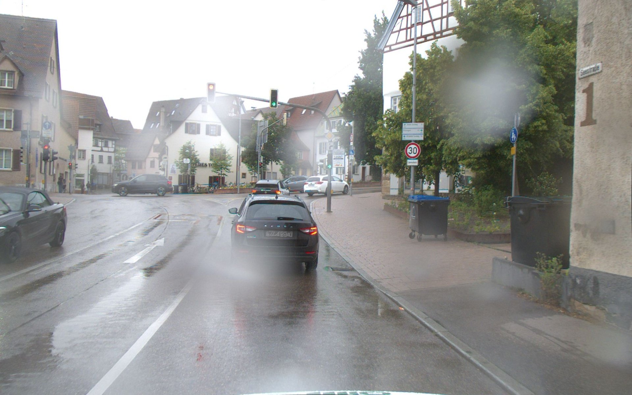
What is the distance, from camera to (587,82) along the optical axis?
6.70 metres

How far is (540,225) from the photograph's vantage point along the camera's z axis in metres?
8.49

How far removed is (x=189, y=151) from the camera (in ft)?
177

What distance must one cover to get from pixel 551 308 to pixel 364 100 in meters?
52.6

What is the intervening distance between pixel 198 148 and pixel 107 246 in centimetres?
5323

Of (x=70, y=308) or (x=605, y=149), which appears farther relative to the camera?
(x=70, y=308)

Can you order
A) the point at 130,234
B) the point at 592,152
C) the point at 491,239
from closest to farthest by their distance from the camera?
the point at 592,152 → the point at 491,239 → the point at 130,234

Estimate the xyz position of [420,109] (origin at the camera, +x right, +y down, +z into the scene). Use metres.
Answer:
(4.52, -3.68, 24.30)

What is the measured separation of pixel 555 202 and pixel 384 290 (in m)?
2.99

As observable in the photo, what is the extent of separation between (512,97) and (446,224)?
4354 mm

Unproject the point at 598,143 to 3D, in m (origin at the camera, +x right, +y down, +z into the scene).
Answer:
(3.38, -0.59, 6.48)

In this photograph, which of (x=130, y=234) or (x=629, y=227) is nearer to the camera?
(x=629, y=227)

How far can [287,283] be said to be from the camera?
9.53 m

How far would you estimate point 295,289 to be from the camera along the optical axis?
377 inches

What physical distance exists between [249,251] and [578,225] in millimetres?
5477

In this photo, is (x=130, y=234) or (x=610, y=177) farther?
(x=130, y=234)

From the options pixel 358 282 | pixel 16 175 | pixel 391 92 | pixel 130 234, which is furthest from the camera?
pixel 16 175

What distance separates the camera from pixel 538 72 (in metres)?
15.8

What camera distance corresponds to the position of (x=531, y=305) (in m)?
7.20

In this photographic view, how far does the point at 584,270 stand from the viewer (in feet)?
21.8

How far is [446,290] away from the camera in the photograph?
843 cm

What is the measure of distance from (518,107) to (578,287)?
34.3 feet

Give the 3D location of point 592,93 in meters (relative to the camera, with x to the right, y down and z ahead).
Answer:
(3.37, -1.19, 6.60)
